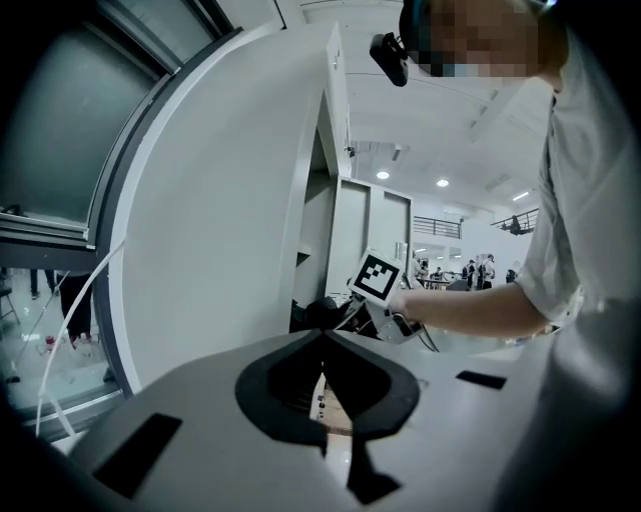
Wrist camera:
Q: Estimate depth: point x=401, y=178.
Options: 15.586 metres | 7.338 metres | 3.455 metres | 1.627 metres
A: 3.455 metres
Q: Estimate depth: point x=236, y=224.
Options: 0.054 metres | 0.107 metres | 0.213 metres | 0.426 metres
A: 0.107 metres
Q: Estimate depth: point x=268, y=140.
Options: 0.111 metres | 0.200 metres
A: 0.111 metres
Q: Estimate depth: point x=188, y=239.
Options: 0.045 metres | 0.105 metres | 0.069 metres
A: 0.105 metres
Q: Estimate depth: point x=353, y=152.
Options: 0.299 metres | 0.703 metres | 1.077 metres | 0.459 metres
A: 0.459 metres
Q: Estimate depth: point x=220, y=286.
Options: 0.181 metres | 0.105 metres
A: 0.105 metres
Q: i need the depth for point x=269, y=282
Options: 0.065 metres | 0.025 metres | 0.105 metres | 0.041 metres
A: 0.105 metres
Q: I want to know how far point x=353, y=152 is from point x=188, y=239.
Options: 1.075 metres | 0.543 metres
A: 0.543 metres
